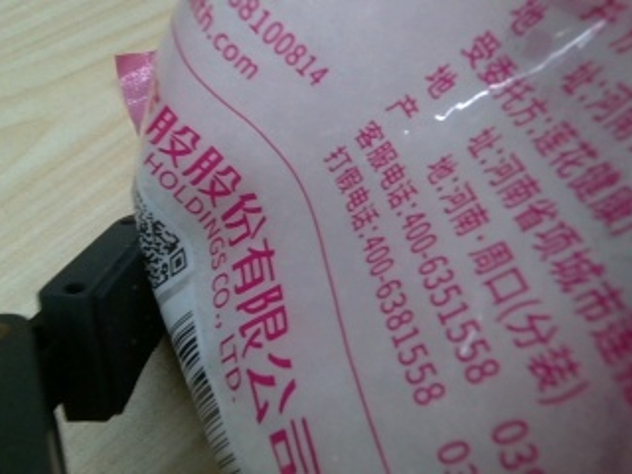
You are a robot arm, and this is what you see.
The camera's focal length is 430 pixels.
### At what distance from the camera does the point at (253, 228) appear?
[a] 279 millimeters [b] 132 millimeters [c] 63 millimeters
[c]

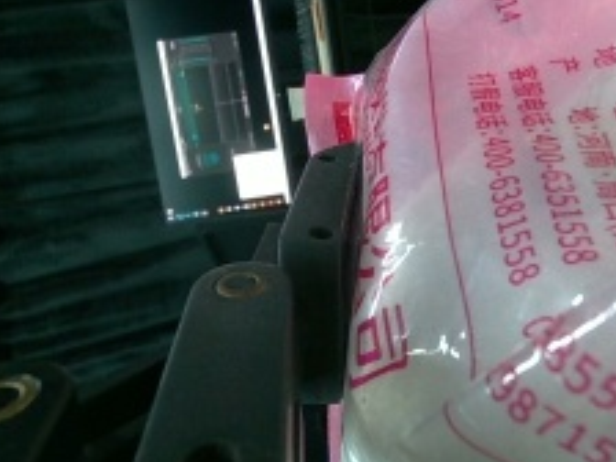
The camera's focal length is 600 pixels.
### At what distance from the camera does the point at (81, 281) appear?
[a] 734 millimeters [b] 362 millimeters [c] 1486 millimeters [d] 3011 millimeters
[d]

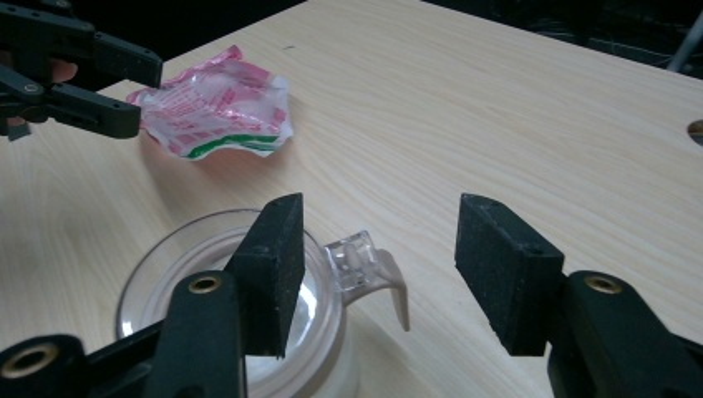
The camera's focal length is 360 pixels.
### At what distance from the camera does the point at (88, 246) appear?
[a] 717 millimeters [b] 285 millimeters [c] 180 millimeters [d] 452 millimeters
[b]

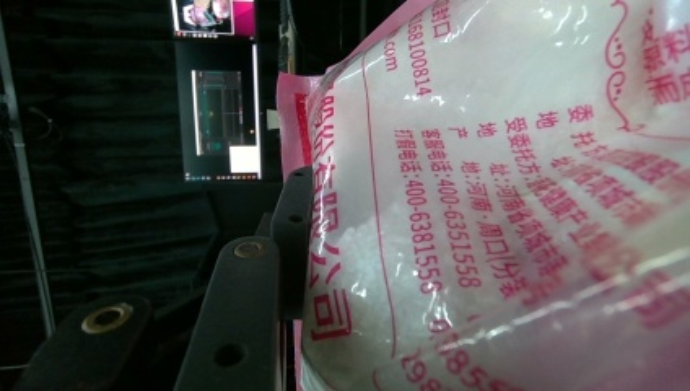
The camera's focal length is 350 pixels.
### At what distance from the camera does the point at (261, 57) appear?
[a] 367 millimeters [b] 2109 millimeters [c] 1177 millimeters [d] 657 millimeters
[b]

